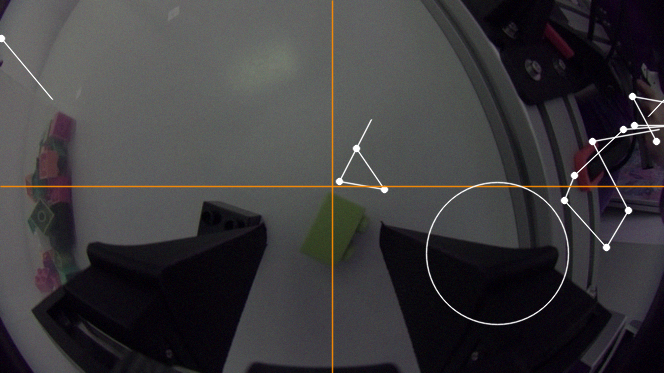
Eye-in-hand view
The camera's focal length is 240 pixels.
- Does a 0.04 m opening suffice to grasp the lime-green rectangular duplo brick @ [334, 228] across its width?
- Yep
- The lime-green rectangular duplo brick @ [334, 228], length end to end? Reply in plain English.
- close to 0.03 m
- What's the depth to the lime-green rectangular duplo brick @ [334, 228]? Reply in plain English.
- Its depth is about 0.10 m.
